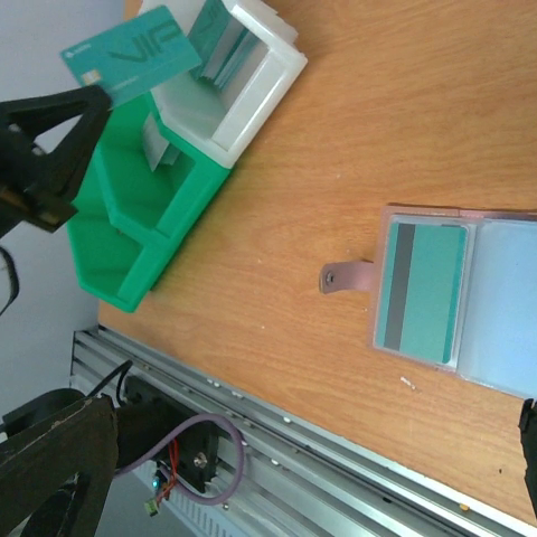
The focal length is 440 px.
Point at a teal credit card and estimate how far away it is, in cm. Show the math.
Position in the image: (144, 50)
Edges: (80, 83), (182, 32)
Size in the image = √((182 − 80)² + (83 − 32)²) = 114 px
True size ≈ 8.3 cm
Distance from the camera = focal length × true size ÷ size in the image = 440 × 8.3 ÷ 114 = 32.0 cm
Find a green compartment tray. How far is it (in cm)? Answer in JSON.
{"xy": [134, 218], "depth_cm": 44.5}
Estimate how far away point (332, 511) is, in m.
0.336
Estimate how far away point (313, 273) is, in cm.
36.1
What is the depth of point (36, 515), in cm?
8.1
